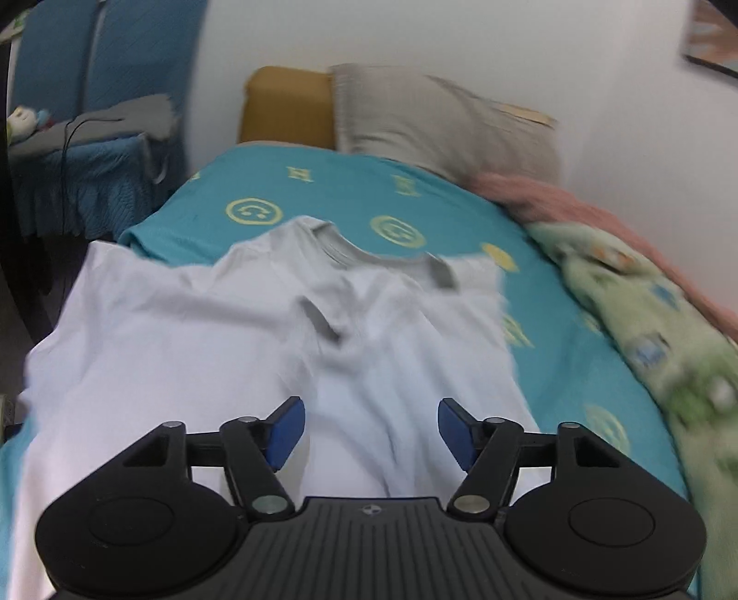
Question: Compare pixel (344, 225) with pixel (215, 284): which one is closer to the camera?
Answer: pixel (215, 284)

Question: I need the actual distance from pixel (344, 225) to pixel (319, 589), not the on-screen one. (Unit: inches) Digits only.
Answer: 17.4

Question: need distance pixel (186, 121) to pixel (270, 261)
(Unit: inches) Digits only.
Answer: 35.3

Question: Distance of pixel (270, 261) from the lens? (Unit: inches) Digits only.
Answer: 11.6

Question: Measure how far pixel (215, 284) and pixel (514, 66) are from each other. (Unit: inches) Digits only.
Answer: 42.6

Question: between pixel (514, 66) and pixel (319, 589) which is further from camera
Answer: pixel (514, 66)

